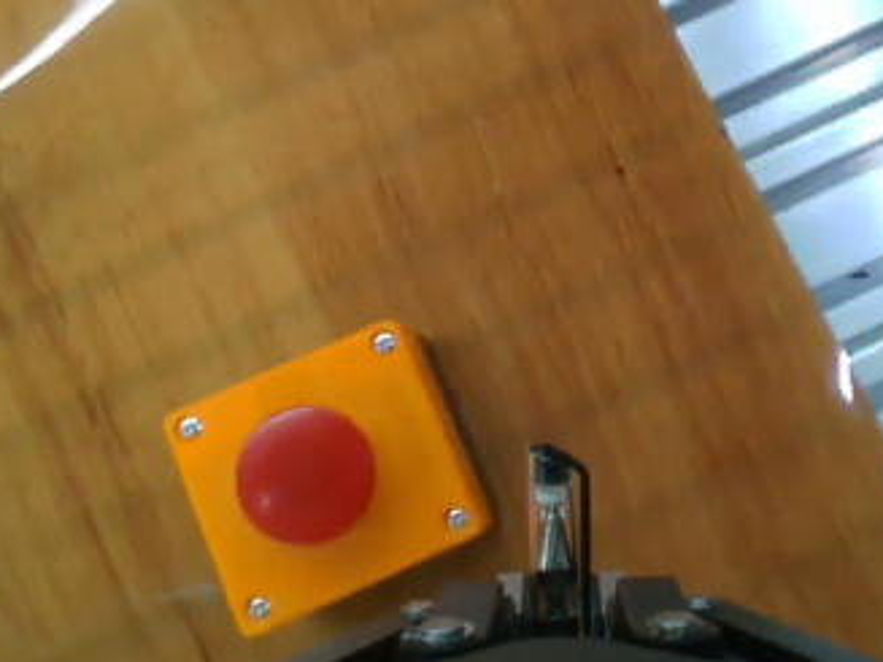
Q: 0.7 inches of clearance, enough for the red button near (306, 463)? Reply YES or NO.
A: NO
